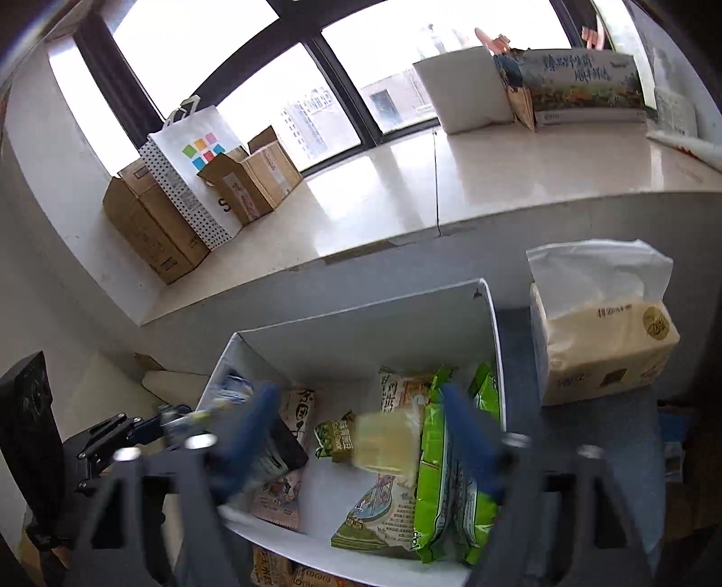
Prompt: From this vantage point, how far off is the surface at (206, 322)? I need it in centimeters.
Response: 52.2 cm

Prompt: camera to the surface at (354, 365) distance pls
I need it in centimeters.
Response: 30.5 cm

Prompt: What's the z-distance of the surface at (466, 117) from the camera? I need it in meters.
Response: 0.432 m

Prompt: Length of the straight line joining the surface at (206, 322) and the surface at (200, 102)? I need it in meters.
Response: 0.775 m

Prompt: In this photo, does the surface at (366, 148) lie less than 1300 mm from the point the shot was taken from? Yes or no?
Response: yes

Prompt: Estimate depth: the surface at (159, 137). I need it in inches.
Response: 18.8 in

